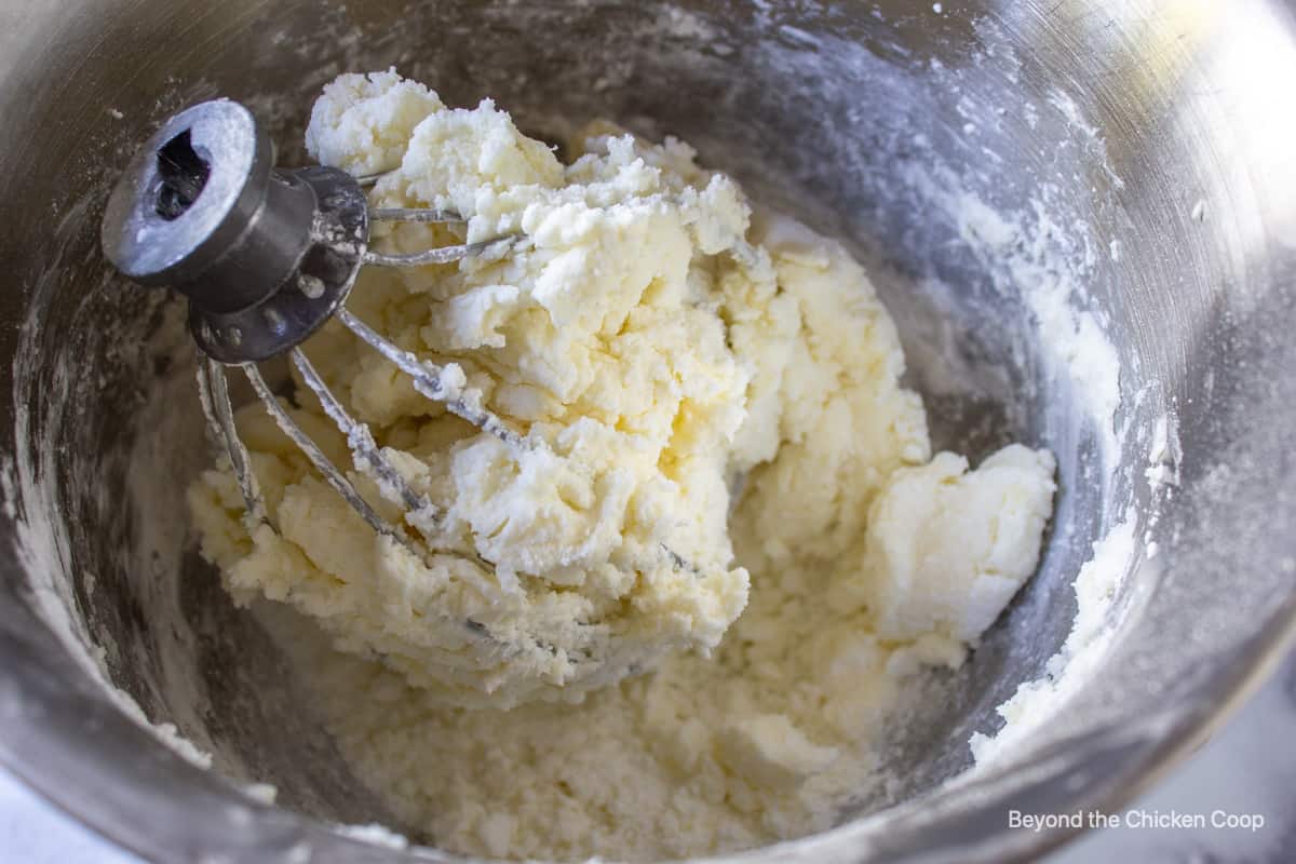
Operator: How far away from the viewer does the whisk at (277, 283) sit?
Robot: About 328 mm.
